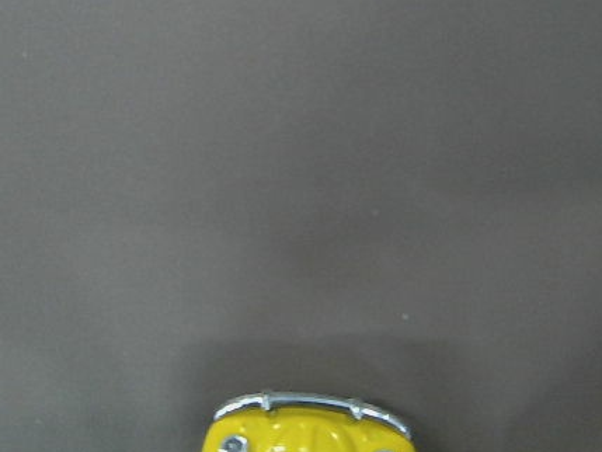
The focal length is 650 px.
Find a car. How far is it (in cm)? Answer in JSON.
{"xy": [267, 435], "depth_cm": 13.7}
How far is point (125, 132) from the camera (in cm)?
15.1
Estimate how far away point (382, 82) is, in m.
0.14
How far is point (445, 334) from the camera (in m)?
0.15
